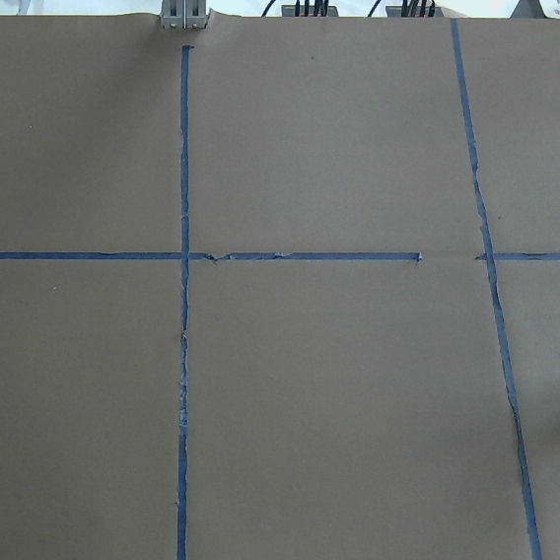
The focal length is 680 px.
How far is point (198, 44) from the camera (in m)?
1.020
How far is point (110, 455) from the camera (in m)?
0.807
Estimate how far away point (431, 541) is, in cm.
77.4
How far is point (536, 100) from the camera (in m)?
0.986
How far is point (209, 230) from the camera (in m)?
0.916
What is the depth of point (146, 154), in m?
0.954
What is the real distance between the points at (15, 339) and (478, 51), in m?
0.794
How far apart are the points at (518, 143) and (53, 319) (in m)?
0.692
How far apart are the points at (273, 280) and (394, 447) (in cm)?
25.7
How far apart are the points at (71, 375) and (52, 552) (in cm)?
21.0
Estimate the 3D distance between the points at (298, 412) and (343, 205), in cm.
29.9
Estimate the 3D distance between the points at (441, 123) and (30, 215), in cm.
59.2
